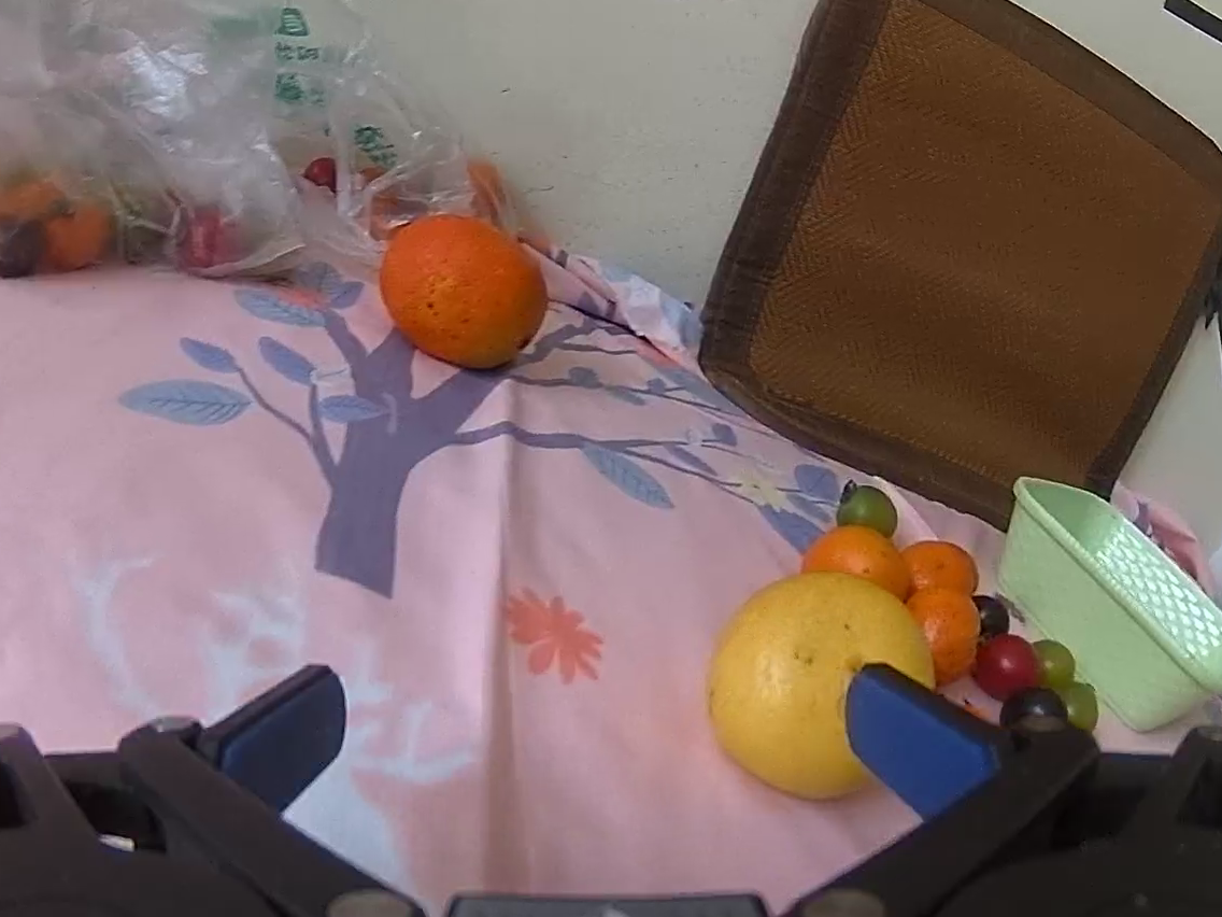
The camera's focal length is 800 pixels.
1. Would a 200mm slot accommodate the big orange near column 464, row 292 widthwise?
yes
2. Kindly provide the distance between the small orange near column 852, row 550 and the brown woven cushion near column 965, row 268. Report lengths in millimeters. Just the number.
311
